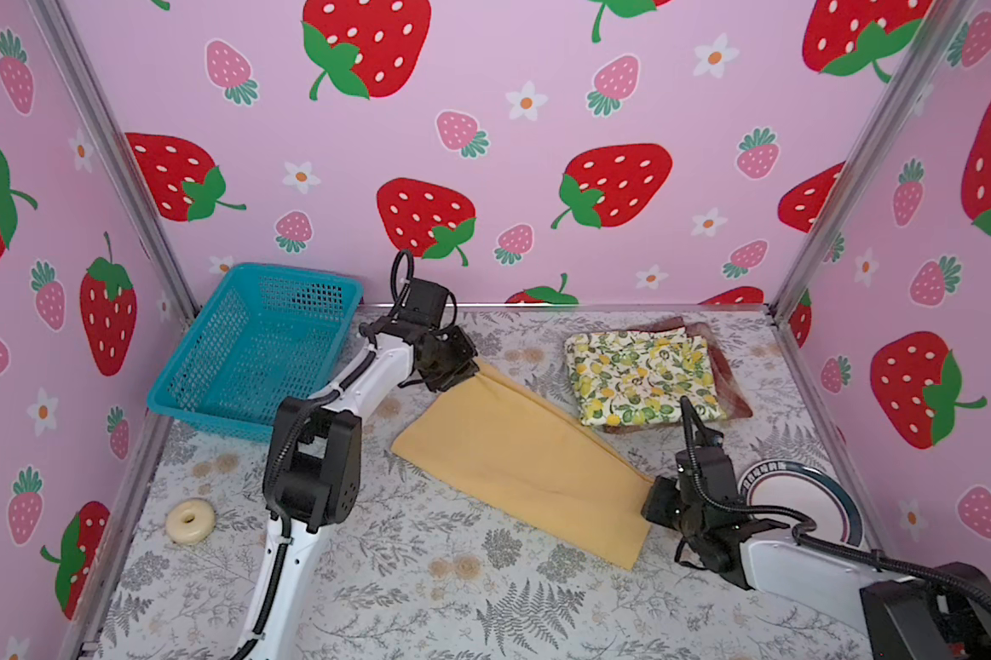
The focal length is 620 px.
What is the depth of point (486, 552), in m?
0.924
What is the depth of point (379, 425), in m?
1.073
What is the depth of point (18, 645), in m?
0.784
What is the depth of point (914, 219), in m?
0.928
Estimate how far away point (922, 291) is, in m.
0.906
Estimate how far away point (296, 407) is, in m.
0.670
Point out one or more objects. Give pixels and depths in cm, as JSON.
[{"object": "red plaid skirt", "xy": [733, 403], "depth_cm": 107.4}]
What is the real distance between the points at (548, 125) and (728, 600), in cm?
76.0
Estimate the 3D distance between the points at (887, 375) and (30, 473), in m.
1.252
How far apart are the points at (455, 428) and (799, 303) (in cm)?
75.1
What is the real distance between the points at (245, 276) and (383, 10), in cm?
53.2
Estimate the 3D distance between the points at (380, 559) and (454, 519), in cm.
12.7
